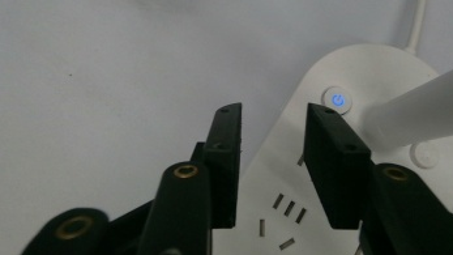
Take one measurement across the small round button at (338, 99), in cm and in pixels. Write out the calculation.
Real size ~ 1.6 cm
Edge pixels: (324, 92), (350, 106)
Apparent size = sqrt((350 - 324)**2 + (106 - 92)**2) = 30 px
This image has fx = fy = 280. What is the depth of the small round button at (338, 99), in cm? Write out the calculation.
Depth = focal length * real size / apparent size = 280 * 1.6 / 30 = 14.9 cm
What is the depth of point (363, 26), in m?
0.200
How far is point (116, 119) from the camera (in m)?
0.174
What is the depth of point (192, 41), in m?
0.190
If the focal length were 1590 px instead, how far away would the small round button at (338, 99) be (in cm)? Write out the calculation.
Depth = focal length * real size / apparent size = 1590 * 1.6 / 30 = 84.8 cm
